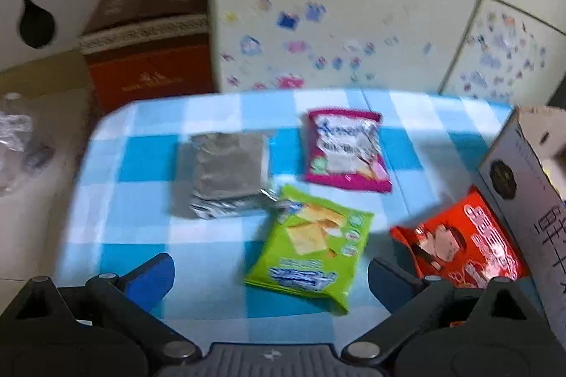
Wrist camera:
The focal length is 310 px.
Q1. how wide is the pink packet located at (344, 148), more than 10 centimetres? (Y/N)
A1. N.

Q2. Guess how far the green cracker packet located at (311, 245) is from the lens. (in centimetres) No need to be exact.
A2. 20 centimetres.

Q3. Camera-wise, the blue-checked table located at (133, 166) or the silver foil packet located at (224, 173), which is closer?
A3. The silver foil packet.

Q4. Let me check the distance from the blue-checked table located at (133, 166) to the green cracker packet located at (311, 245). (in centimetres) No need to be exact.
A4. 16 centimetres.

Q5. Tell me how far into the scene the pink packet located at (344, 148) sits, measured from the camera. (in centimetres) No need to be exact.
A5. 25 centimetres.

